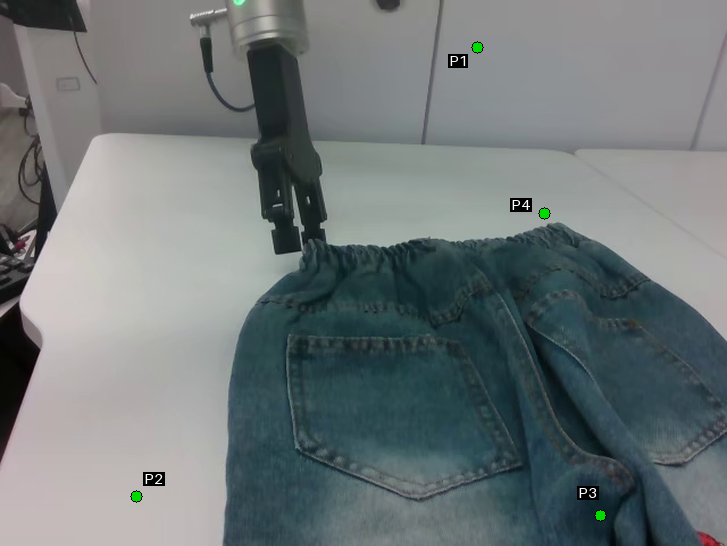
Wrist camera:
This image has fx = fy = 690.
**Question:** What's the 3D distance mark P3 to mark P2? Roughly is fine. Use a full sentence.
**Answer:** The segment joining mark P3 and mark P2 has a length of 9 inches.

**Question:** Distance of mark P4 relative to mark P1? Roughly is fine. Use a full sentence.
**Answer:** The real-world distance between mark P1 and mark P4 is approximately 10 inches.

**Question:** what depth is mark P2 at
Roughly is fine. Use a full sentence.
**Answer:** As far as I can tell, mark P2 is 13 inches from the camera.

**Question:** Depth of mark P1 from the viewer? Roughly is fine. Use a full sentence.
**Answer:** Mark P1 has a depth from the camera of 33 inches.

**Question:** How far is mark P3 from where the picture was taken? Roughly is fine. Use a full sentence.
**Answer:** In camera coordinates, mark P3 has a depth of 13 inches.

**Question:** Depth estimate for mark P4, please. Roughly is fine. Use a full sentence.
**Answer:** As far as I can tell, mark P4 is 28 inches from the camera.

